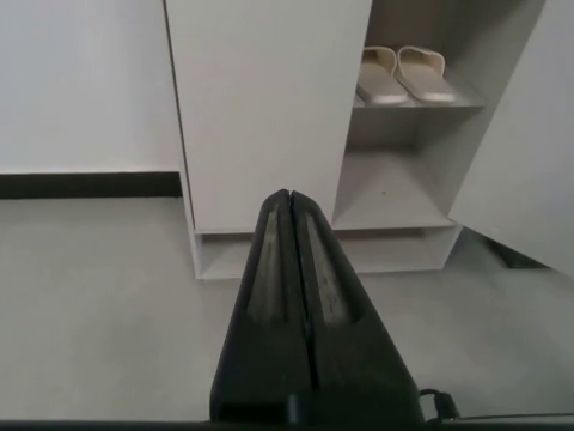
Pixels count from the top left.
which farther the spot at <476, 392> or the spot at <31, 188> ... spot at <31, 188>
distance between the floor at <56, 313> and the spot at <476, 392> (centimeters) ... 82.4
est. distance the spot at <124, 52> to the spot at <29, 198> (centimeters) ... 50.0
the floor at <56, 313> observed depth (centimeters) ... 76.0
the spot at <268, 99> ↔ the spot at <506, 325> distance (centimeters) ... 66.6
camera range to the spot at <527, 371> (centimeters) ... 74.9
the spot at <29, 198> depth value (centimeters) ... 100.1
